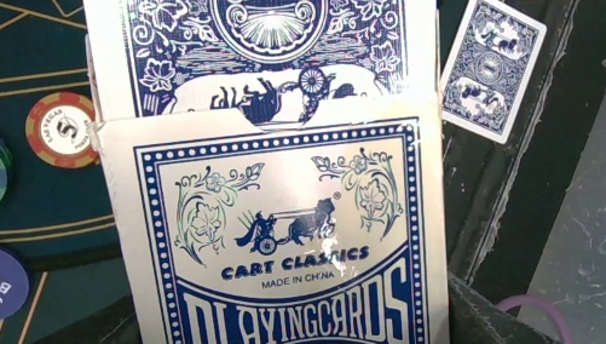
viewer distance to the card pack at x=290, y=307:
10.2 cm
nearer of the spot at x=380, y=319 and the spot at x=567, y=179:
The spot at x=380, y=319
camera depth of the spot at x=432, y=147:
10.4 cm
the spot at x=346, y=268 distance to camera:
10.4 cm
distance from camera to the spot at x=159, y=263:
9.8 cm
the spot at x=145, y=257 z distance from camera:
9.7 cm
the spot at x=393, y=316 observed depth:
10.6 cm
